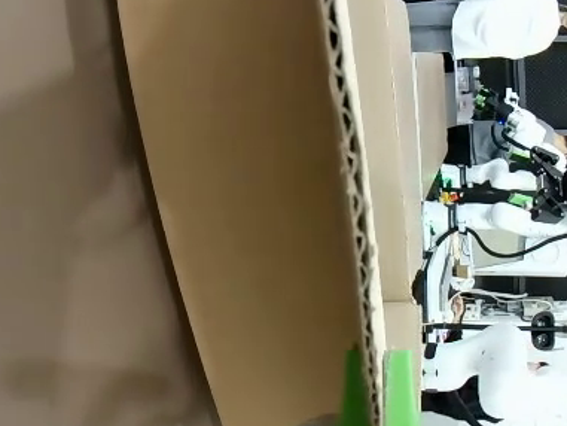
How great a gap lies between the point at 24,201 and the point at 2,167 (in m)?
0.02

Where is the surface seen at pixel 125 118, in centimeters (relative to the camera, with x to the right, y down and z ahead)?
(-8.2, -4.9, 26.8)

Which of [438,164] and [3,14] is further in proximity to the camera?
[438,164]

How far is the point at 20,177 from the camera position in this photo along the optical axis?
0.20 meters

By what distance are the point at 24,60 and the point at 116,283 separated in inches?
4.58

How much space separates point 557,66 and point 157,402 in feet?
16.35

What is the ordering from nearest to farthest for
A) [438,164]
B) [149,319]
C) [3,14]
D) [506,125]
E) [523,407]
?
[3,14] → [149,319] → [523,407] → [506,125] → [438,164]

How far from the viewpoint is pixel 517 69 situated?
4.50 metres

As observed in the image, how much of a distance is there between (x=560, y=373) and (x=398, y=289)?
77.7 cm

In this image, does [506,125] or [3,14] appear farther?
[506,125]

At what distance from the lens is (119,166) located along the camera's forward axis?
264mm

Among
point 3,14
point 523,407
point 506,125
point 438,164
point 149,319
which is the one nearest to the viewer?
point 3,14

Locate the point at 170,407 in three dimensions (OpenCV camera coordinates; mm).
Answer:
(-68, 111, 294)

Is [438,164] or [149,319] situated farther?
[438,164]

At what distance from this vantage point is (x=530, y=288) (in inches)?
203.78

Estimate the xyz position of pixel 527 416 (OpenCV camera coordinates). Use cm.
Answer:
(53.1, 45.0, 104.7)

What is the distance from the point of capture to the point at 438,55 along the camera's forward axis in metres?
2.68

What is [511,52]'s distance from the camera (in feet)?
9.77

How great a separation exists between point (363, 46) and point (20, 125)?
332 mm

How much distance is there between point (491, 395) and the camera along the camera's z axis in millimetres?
1053

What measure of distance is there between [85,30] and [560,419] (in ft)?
3.99

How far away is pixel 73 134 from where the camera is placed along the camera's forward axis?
234mm

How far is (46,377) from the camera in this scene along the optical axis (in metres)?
0.21
